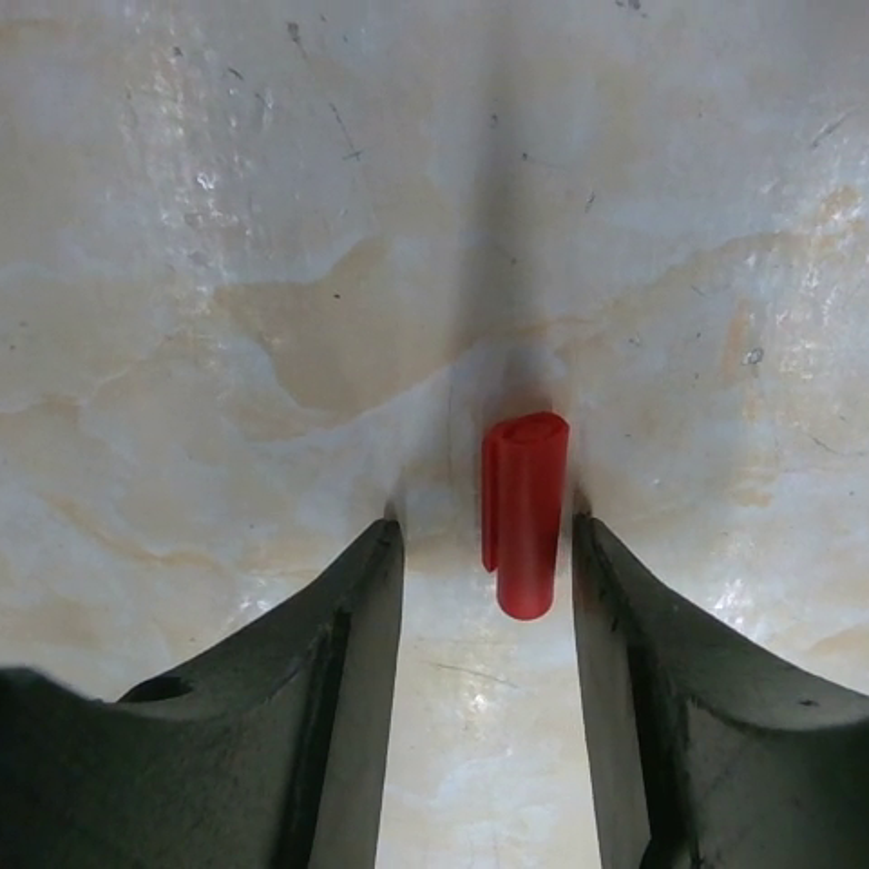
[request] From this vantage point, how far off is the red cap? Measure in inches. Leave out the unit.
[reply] 5.5
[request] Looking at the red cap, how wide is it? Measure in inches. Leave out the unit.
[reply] 0.6
